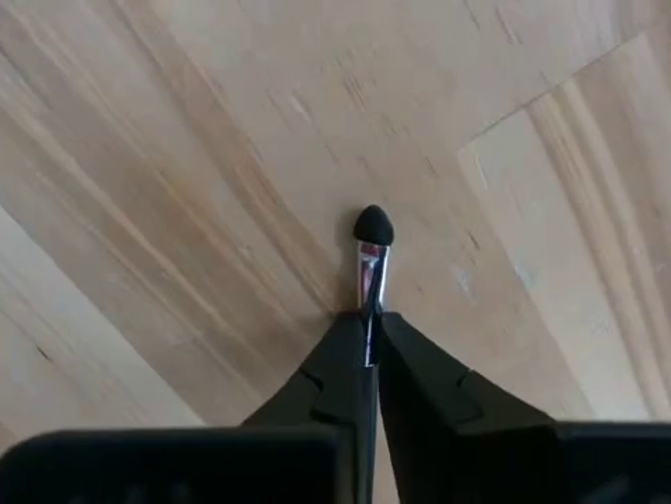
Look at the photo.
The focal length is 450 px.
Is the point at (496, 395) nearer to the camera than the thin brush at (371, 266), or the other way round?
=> The point at (496, 395).
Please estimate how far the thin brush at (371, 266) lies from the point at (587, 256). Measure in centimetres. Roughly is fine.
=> Roughly 5 cm.
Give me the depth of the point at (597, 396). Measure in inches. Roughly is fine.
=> Roughly 4 in.
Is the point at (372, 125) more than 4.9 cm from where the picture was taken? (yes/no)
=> Yes.
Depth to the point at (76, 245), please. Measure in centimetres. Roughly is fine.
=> Roughly 9 cm.
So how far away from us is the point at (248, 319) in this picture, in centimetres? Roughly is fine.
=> Roughly 10 cm.
